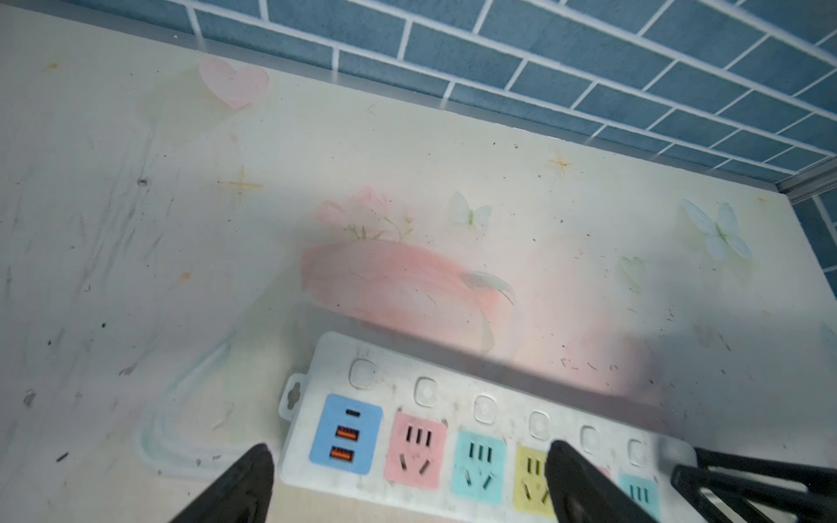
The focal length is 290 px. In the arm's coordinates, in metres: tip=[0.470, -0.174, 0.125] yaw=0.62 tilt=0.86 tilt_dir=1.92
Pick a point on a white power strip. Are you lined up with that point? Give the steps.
White power strip: at (408, 434)
Going straight down, the gripper lands at: (358, 431)
Gap right in the image ≈ 0.032 m
Gap up in the image ≈ -0.003 m
Image right, in the arm's axes = (cos(yaw), sin(yaw)) = (cos(0.62), sin(0.62)) = (0.814, 0.581)
Image up, in the arm's axes = (-sin(yaw), cos(yaw)) = (-0.581, 0.814)
Move = gap right * image right + gap up * image up = 0.032 * (0.814, 0.581) + (-0.003) * (-0.581, 0.814) = (0.028, 0.016) m
Goal = tip + move = (0.470, -0.174) + (0.028, 0.016) = (0.498, -0.158) m
Distance to move = sqrt(0.028^2 + 0.016^2) = 0.032 m
Lined up (within 0.02 m)? 0.032 >= 0.02, so no
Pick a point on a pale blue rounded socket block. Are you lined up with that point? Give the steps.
Pale blue rounded socket block: at (481, 451)
Going straight down, the gripper lands at: (358, 431)
Gap right in the image ≈ 0.082 m
Gap up in the image ≈ -0.014 m
Image right, in the arm's axes = (cos(yaw), sin(yaw)) = (cos(0.62), sin(0.62)) = (0.814, 0.581)
Image up, in the arm's axes = (-sin(yaw), cos(yaw)) = (-0.581, 0.814)
Move = gap right * image right + gap up * image up = 0.082 * (0.814, 0.581) + (-0.014) * (-0.581, 0.814) = (0.075, 0.036) m
Goal = tip + move = (0.470, -0.174) + (0.075, 0.036) = (0.545, -0.138) m
Distance to move = sqrt(0.075^2 + 0.036^2) = 0.083 m
Lined up (within 0.02 m)? 0.083 >= 0.02, so no
